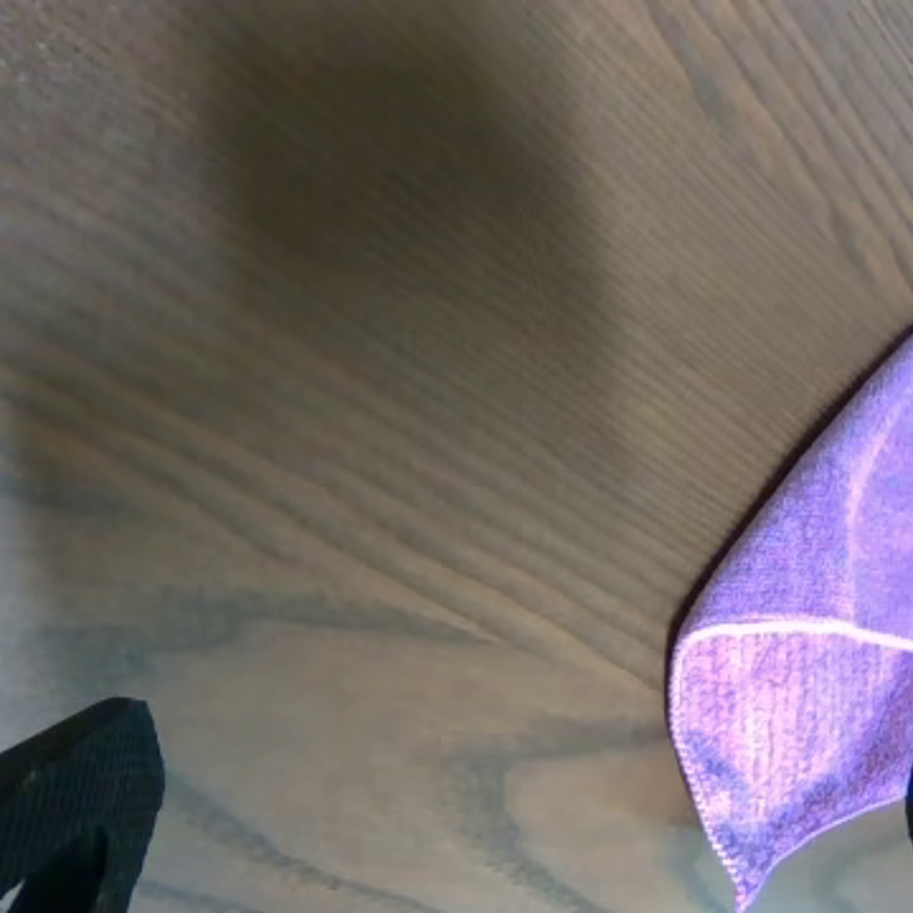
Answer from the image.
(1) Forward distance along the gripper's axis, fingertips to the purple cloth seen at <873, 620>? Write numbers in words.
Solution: Nineteen centimetres
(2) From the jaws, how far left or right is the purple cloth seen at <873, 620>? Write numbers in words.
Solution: Fourteen centimetres right
